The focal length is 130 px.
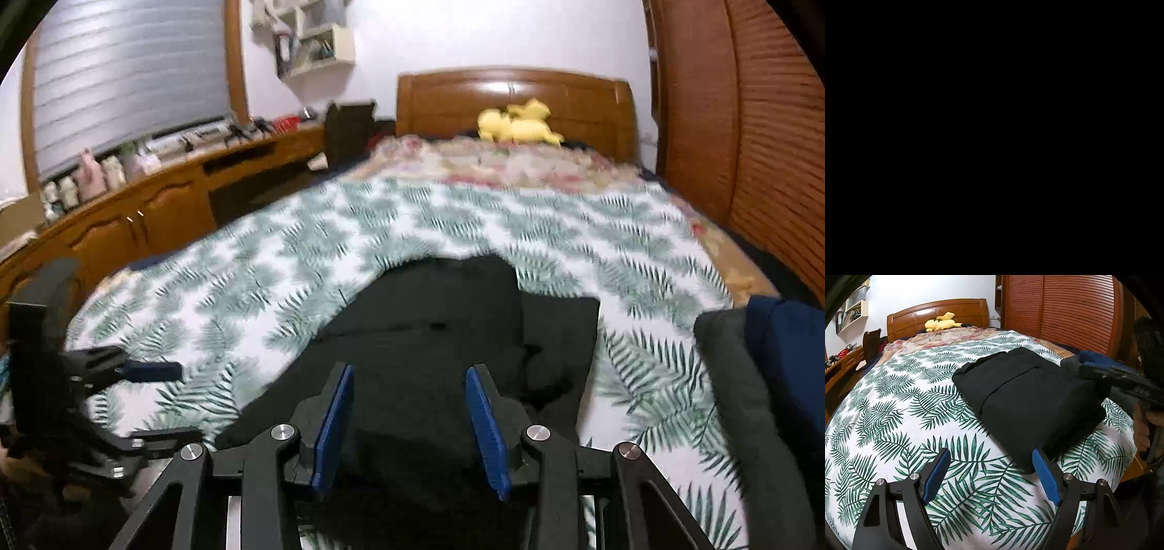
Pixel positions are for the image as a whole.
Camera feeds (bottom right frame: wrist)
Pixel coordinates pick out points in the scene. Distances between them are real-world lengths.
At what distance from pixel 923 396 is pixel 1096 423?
0.41m

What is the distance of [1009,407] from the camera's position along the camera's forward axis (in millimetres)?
186

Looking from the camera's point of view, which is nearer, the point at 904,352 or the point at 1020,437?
the point at 1020,437

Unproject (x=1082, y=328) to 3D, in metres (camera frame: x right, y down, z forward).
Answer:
(0.602, -0.588, 0.543)

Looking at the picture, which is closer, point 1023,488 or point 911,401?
point 1023,488

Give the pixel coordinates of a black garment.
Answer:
(1026,402)

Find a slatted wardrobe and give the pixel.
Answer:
(1058, 307)

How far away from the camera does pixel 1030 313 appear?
914mm

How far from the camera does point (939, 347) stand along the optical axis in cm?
75.3

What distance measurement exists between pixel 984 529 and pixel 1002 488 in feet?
0.19

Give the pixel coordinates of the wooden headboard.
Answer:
(937, 311)

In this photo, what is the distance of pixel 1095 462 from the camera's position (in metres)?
0.16

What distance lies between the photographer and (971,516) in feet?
0.39

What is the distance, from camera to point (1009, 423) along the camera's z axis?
6.96 inches

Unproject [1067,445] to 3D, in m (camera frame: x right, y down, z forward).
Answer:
(0.114, 0.040, 0.170)

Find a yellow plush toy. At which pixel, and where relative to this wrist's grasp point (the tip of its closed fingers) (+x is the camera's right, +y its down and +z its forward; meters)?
[942, 324], offset (-0.588, -1.157, 1.050)

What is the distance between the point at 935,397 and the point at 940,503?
25.4 cm

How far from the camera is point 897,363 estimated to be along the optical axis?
0.57m

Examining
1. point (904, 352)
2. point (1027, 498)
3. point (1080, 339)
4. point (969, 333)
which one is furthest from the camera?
point (969, 333)

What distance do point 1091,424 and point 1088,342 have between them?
30.35 inches

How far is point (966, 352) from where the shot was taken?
0.60 m

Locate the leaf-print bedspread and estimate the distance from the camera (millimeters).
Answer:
(899,406), 284 millimeters
